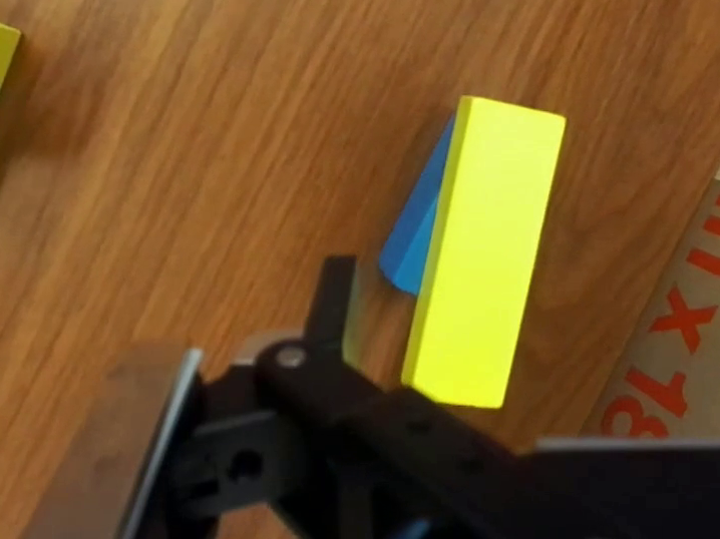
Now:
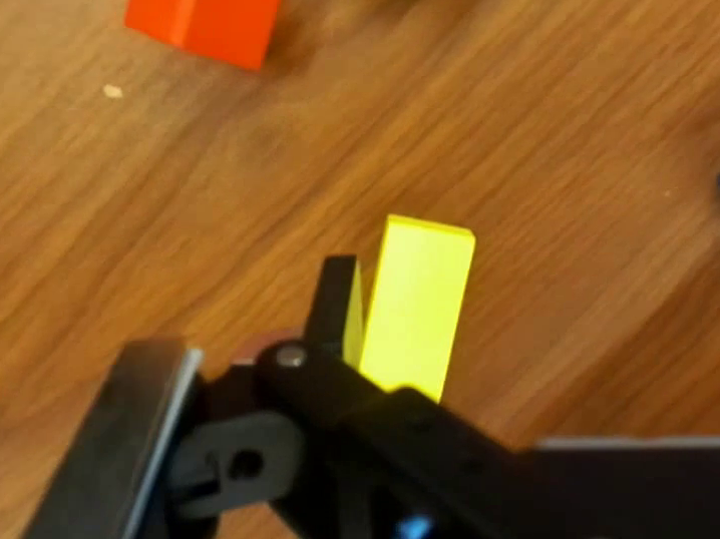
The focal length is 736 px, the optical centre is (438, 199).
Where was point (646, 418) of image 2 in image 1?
hidden
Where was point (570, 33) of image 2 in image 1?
[167, 185]
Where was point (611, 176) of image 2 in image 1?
[272, 302]
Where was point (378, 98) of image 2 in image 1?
out of view
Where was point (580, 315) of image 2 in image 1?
hidden
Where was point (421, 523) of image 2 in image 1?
on the gripper
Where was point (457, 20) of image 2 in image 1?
[39, 215]
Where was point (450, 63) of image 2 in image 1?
[51, 259]
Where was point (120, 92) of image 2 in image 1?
out of view
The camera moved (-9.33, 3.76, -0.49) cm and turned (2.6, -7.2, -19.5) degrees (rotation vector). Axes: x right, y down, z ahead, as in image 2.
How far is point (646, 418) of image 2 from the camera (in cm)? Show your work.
In image 1: hidden, so can't triangulate
Depth ≈ 26.8 cm
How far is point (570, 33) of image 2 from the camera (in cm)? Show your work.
In image 1: (167, 185)
Lens distortion: small
Corrected for the turn = (167, 185) rotated by (-2.6, 7.2, 19.5) degrees = (280, 147)
Shift in x = 280 - 570 = -290 px
Pixels from centre = 280 - 438 = -158 px
Depth = (focal length · move right - pixels from centre · move ahead) / shift = (736 · (-9.33) - (-158) · (-0.49)) / (-290) = (-6866.88 - 77.42) / (-290) = -6944.3 / (-290) = 23.9 cm
